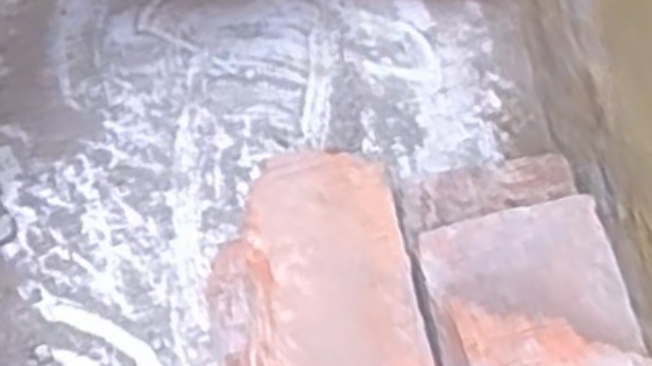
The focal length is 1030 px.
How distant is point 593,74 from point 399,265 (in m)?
0.154

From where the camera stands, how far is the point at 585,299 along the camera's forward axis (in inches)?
19.59

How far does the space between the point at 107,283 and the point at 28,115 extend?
4.30 inches

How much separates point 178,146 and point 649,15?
0.853 ft

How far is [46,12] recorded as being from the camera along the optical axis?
0.602m

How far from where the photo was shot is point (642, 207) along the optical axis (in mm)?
513

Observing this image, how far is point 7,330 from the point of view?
0.550m

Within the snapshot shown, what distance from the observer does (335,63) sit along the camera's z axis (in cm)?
61.8

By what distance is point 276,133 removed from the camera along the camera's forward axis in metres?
0.601

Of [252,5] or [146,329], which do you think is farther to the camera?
[252,5]

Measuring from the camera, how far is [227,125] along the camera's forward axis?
0.598m

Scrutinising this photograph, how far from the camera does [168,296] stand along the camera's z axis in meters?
0.565

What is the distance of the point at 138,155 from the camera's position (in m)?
0.586

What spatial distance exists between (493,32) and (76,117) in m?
0.261

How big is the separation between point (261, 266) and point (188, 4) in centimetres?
20.2

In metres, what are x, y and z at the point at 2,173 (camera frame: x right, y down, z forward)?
(-0.184, -0.005, 0.570)

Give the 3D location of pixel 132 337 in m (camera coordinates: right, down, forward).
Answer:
(-0.106, 0.085, 0.558)

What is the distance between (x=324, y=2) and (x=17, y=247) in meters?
0.235

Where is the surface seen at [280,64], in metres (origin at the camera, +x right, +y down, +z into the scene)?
(-0.028, -0.071, 0.613)

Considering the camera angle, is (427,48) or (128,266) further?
(427,48)
